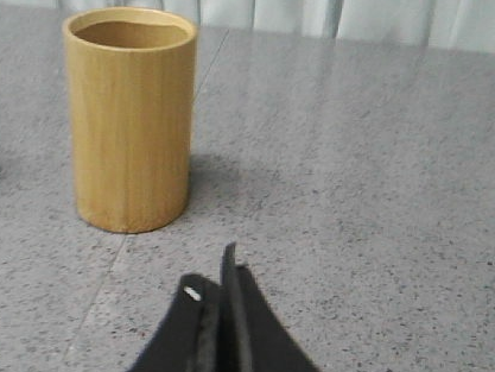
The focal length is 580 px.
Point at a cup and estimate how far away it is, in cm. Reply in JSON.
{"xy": [129, 56], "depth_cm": 32.9}
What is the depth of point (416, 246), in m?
0.395
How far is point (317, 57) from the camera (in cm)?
69.5
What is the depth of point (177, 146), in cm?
37.8
